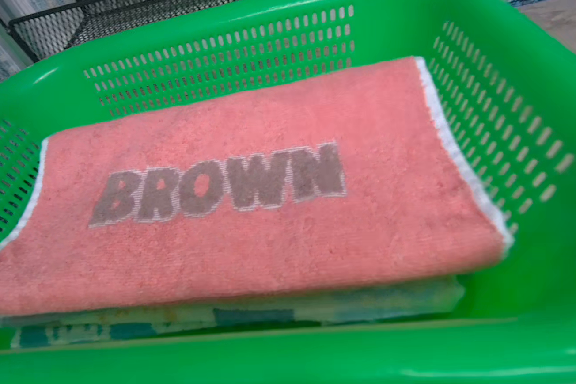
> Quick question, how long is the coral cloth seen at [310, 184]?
25.8 cm
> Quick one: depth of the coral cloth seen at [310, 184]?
15.7 cm
